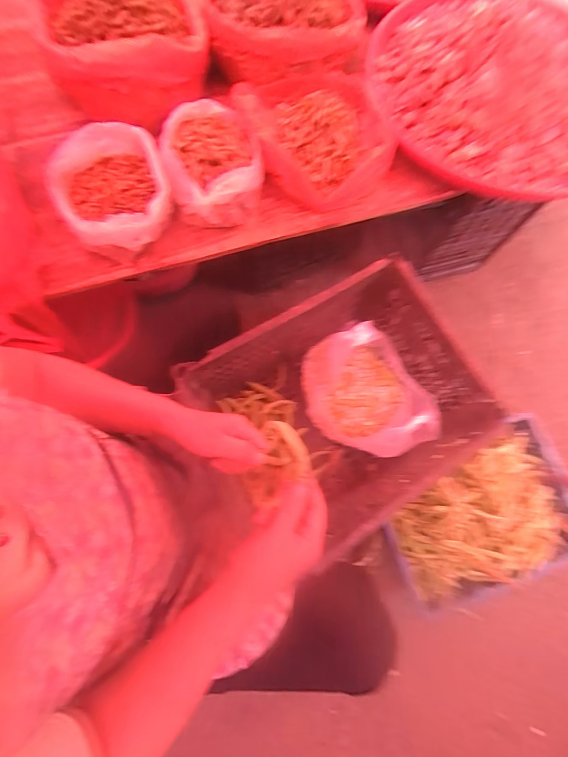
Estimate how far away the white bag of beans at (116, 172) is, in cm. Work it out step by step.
Edge pixels: (116, 122), (117, 261)
Actual size ~ 25.0 cm
Size in the image = sqrt((117 - 116)**2 + (261 - 122)**2) = 139 px
Focal length ~ 340 px
Distance = focal length * actual size / size in the image = 340 * 25.0 / 139 = 61.2 cm
